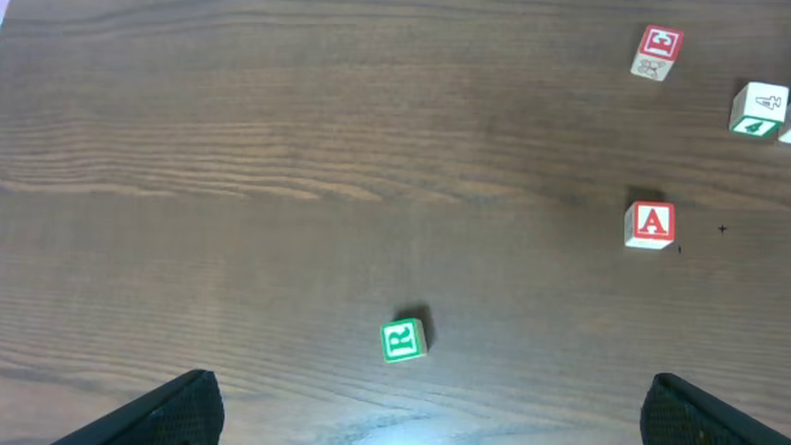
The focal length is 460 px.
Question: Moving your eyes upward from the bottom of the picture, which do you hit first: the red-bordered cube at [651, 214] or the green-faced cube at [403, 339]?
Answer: the green-faced cube

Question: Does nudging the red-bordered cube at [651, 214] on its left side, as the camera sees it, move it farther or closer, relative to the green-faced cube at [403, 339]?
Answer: farther

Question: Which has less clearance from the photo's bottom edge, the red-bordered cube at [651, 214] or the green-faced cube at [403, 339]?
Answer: the green-faced cube

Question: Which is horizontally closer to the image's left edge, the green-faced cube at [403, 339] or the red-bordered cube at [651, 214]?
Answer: the green-faced cube

